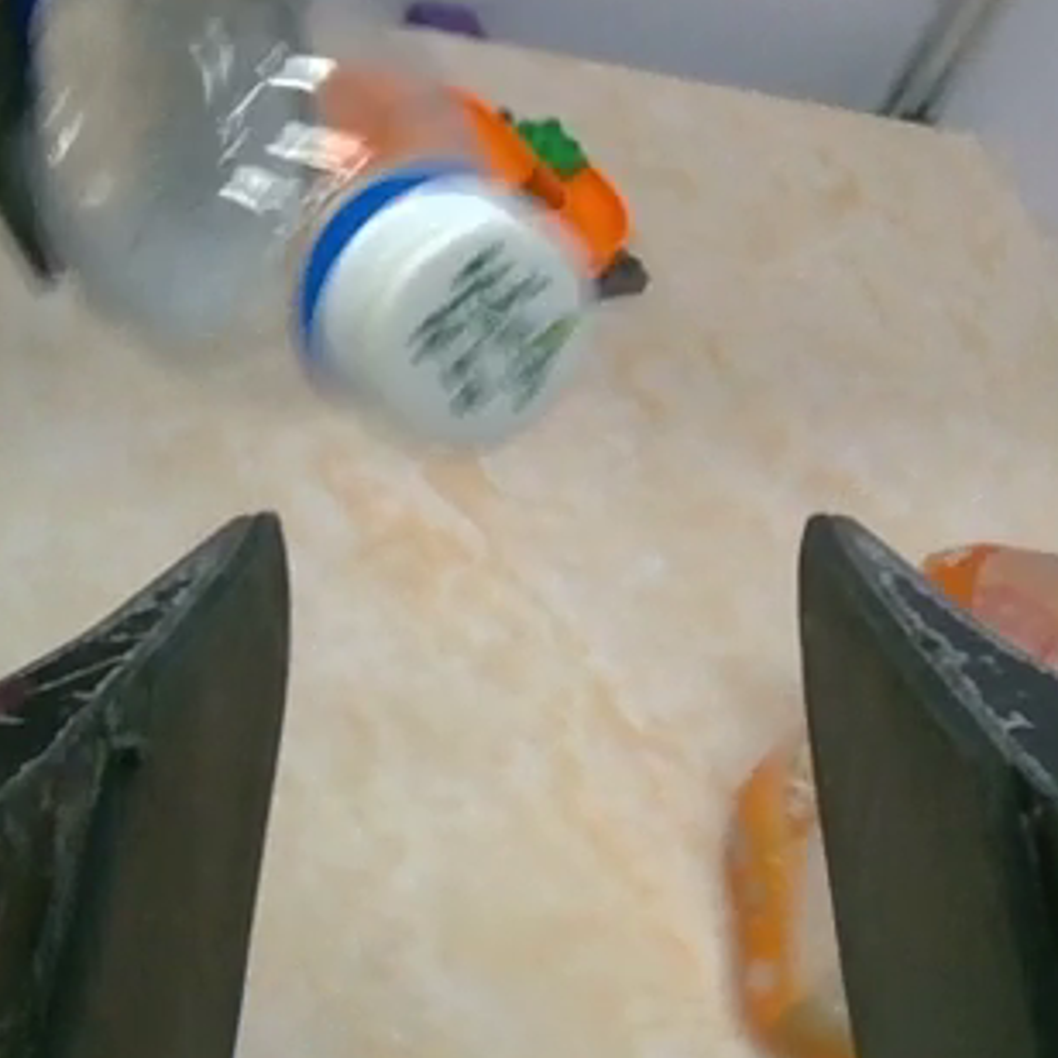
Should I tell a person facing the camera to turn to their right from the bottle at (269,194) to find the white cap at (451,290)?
no
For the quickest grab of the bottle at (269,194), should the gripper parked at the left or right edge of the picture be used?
left
